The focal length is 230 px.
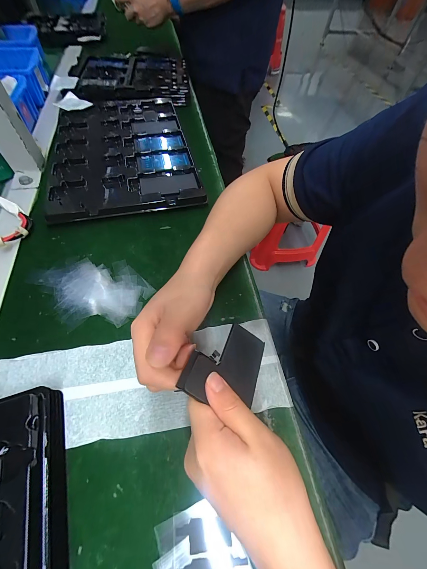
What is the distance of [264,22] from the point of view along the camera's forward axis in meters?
0.56

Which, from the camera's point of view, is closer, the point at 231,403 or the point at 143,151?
the point at 231,403

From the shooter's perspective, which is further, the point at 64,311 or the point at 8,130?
the point at 8,130

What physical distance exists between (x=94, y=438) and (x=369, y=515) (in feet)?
1.43

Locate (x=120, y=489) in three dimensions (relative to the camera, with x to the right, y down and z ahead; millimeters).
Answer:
(-77, 169, 192)

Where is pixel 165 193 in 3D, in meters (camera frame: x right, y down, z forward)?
(-0.073, -0.139, 0.358)

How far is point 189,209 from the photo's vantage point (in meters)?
0.35

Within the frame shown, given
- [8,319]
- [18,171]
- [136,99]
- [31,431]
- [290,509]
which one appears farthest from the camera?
[136,99]

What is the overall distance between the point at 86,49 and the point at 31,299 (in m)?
0.83

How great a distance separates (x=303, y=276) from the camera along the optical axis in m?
1.21

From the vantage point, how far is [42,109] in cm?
51.8

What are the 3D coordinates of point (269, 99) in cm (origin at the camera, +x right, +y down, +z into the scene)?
(48.3, -159.3, 201.1)

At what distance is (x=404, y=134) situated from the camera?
19.8 centimetres

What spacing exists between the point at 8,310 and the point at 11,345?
0.05 m

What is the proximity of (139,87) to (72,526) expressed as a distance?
2.282 feet

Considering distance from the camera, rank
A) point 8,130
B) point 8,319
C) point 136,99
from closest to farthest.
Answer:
point 8,319 → point 8,130 → point 136,99

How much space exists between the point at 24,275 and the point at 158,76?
1.820 feet

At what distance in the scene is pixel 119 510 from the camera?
18.6 centimetres

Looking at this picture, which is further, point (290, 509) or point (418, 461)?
point (418, 461)

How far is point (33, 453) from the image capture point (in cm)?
17.5

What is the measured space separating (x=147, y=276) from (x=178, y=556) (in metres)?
0.25

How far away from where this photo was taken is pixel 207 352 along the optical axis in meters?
0.25

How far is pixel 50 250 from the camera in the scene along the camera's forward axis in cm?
31.1
